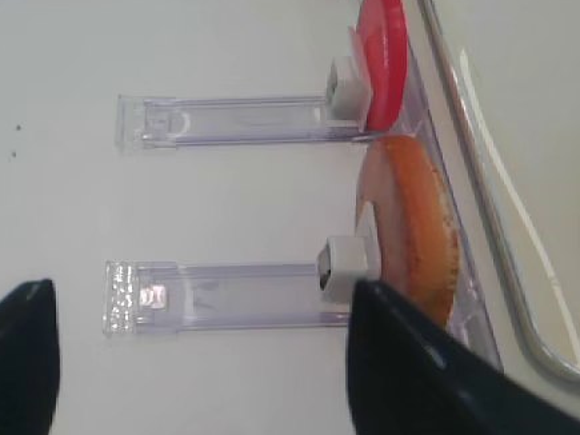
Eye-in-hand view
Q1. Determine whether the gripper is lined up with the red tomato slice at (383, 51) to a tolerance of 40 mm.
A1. no

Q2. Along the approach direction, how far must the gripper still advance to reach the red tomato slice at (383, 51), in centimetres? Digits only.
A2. 22.9

